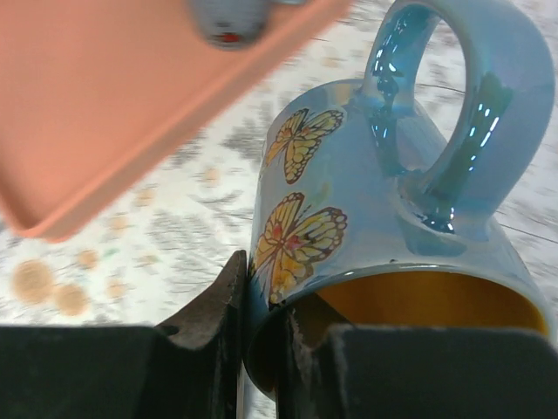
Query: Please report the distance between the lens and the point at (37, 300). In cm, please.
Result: It's about 33.2 centimeters away.
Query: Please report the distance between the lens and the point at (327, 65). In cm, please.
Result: It's about 32.5 centimeters away.
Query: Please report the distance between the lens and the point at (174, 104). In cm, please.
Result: It's about 31.4 centimeters away.
